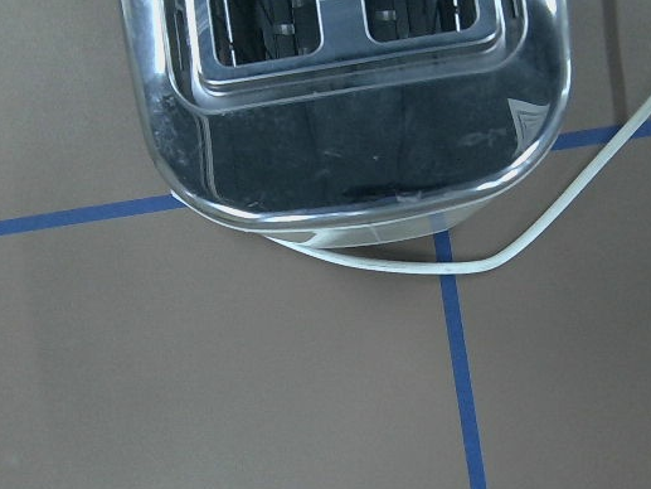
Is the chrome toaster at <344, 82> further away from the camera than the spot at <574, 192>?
No
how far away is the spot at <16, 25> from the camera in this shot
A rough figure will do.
Approx. 42cm
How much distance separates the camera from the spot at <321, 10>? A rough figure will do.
Approx. 20cm
